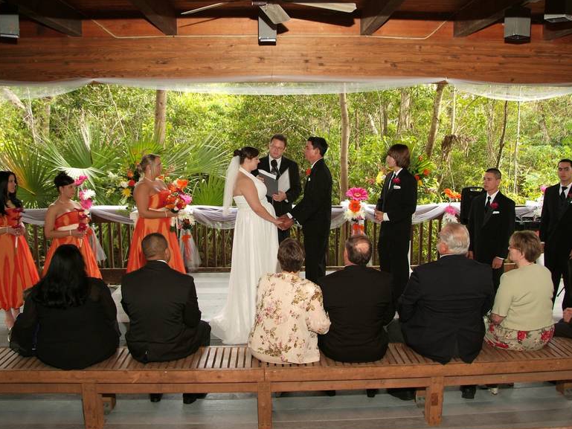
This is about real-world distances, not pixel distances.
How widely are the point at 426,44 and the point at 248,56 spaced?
6.37ft

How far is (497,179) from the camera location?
515 cm

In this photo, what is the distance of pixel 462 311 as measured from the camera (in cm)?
337

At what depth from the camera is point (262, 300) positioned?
11.2 ft

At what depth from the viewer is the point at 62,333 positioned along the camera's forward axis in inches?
132

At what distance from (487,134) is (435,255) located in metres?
4.00

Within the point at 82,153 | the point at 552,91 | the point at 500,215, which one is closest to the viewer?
the point at 500,215

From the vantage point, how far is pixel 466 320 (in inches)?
133

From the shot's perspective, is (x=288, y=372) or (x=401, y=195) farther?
(x=401, y=195)

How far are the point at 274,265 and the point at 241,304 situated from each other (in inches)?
17.8

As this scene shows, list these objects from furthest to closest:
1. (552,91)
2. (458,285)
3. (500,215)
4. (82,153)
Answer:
1. (82,153)
2. (552,91)
3. (500,215)
4. (458,285)

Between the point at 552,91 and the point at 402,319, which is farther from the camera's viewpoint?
the point at 552,91

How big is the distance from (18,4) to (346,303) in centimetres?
377

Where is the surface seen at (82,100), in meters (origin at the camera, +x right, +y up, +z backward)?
(-4.62, 2.59, -12.90)

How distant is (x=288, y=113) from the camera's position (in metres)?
12.5

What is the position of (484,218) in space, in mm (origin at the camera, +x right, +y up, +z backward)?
(1905, -36, -5267)

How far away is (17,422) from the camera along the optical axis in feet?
12.0

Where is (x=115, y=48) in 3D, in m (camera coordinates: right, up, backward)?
(-1.82, 1.77, -6.04)

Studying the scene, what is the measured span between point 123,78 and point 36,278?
7.36 ft

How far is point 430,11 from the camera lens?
581 cm

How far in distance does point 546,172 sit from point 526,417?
11791 mm

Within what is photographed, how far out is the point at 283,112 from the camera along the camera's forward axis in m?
12.5
